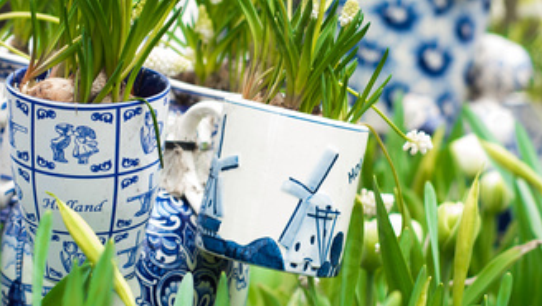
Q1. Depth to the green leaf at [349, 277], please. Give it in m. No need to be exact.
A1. 0.72 m

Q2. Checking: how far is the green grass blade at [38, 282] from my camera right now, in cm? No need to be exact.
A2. 61 cm

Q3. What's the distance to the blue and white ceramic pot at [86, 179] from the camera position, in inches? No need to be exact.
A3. 26 in

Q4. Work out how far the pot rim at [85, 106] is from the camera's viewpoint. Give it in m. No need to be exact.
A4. 0.66 m

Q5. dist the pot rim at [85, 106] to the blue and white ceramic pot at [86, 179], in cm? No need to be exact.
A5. 4 cm

